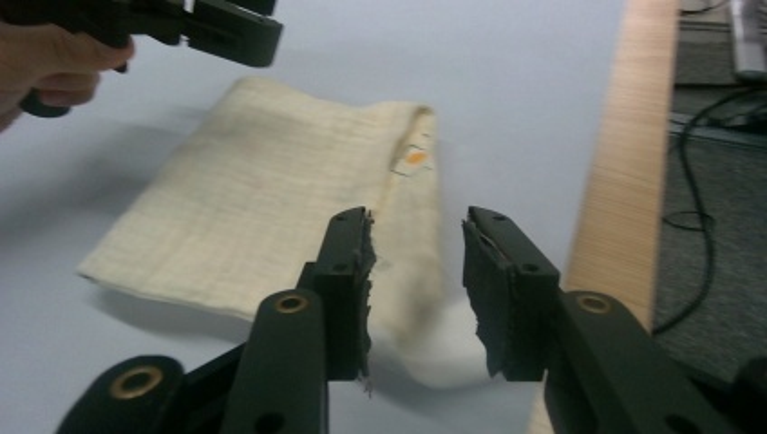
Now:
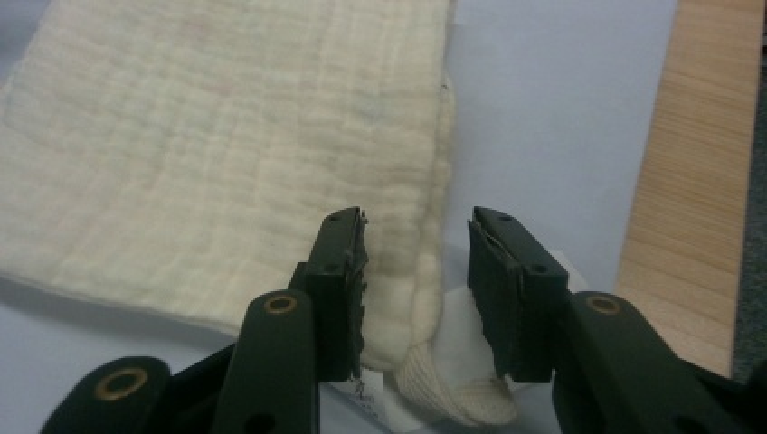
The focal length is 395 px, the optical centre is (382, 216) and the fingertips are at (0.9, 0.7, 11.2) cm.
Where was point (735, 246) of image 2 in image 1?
[648, 289]
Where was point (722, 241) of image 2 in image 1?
[639, 286]
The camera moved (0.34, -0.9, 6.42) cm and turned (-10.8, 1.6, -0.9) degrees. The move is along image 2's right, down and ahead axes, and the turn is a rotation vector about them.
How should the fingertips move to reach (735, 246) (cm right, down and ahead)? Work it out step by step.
Match in image 1: (648, 289)
Lens distortion: small
Without the rotation = (648, 289) rotated by (10.8, -1.6, 0.9) degrees = (627, 217)
Shift in x = 627 - 735 = -108 px
Pixels from centre = 627 - 382 = 245 px
Depth = (focal length * move right - pixels from centre * move ahead) / shift = (395 * 0.34 - 245 * 6.42) / (-108) = (134.3 - 1572.9) / (-108) = -1438.6 / (-108) = 13.3 cm
Right of the camera = (x - centre x) * depth / focal length = (735 - 382) * 13.3 / 395 = 11.9 cm
Down from the camera = (y - centre y) * depth / focal length = (246 - 216) * 13.3 / 395 = 1.0 cm
From the fingertips = (right, down, depth) - fingertips = (11.9, 1.0, 13.3) - (0.9, 0.7, 11.2) = (11.0, 0.3, 2.1) cm
Between the fingers? no
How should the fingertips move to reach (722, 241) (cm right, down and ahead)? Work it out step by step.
Match in image 1: (639, 286)
Lens distortion: small
Without the rotation = (639, 286) rotated by (10.8, -1.6, 0.9) degrees = (619, 214)
Shift in x = 619 - 722 = -103 px
Pixels from centre = 619 - 382 = 237 px
Depth = (focal length * move right - pixels from centre * move ahead) / shift = (395 * 0.34 - 237 * 6.42) / (-103) = (134.3 - 1521.54) / (-103) = -1387.24 / (-103) = 13.5 cm
Right of the camera ~ 11.8 cm
Down from the camera ~ 0.9 cm
From the fingertips = (right, down, depth) - fingertips = (11.8, 0.9, 13.5) - (0.9, 0.7, 11.2) = (10.9, 0.2, 2.3) cm
Between the fingers? no
